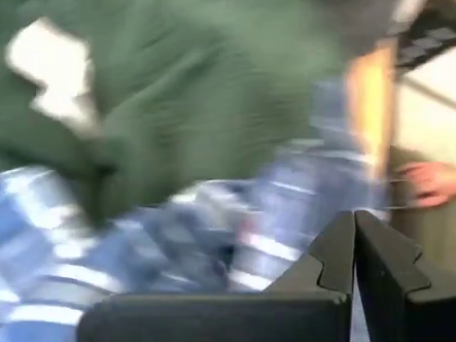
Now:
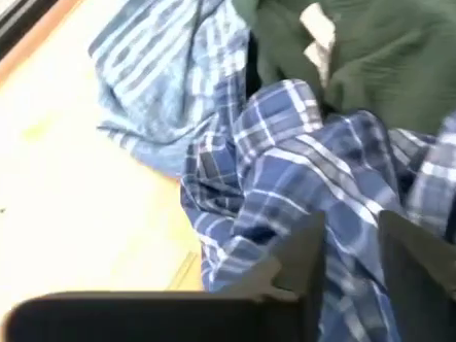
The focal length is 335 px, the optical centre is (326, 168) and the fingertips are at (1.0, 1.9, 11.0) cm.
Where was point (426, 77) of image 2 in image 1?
[224, 105]
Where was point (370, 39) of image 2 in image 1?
[142, 63]
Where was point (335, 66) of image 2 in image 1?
[104, 105]
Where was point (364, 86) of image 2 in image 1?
[149, 130]
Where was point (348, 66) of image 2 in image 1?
[123, 105]
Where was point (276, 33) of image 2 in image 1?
out of view
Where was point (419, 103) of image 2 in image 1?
[221, 138]
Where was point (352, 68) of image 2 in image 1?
[129, 108]
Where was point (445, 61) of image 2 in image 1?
[241, 83]
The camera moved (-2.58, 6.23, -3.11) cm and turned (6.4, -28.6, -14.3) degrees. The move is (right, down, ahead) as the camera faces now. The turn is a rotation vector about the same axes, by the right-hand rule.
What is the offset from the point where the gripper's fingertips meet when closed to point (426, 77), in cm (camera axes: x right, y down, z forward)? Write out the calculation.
Match in image 1: (224, 105)
Lens distortion: small
With the camera's turn undone = (224, 105) rotated by (-6.4, 28.6, 14.3) degrees = (407, 142)
Disparity in y = 142 - 77 = 65 px
Pixels from centre = 142 - 168 = -26 px
Depth = (focal length * move down - pixels from centre * move ahead) / disparity = (335 * 6.23 - (-26) * (-3.11)) / 65 = (2087.05 - 80.86) / 65 = 2006.19 / 65 = 30.9 cm
Right of the camera = (x - centre x) * depth / focal length = (426 - 326) * 30.9 / 335 = 9.2 cm
Down from the camera = (y - centre y) * depth / focal length = (77 - 168) * 30.9 / 335 = -8.4 cm
From the fingertips = (right, down, depth) - fingertips = (9.2, -8.4, 30.9) - (1.0, 1.9, 11.0) = (8.2, -10.3, 19.9) cm
If I closed now, would that point be between the fingertips? no
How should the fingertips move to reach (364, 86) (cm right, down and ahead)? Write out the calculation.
Match in image 1: (149, 130)
Lens distortion: small
With the camera's turn undone = (149, 130) rotated by (-6.4, 28.6, 14.3) degrees = (338, 152)
Disparity in y = 152 - 86 = 66 px
Pixels from centre = 152 - 168 = -16 px
Depth = (focal length * move down - pixels from centre * move ahead) / disparity = (335 * 6.23 - (-16) * (-3.11)) / 66 = (2087.05 - 49.76) / 66 = 2037.29 / 66 = 30.9 cm
Right of the camera = (x - centre x) * depth / focal length = (364 - 326) * 30.9 / 335 = 3.5 cm
Down from the camera = (y - centre y) * depth / focal length = (86 - 168) * 30.9 / 335 = -7.6 cm
From the fingertips = (right, down, depth) - fingertips = (3.5, -7.6, 30.9) - (1.0, 1.9, 11.0) = (2.5, -9.5, 19.9) cm
If I closed now, would that point be between the fingertips? no
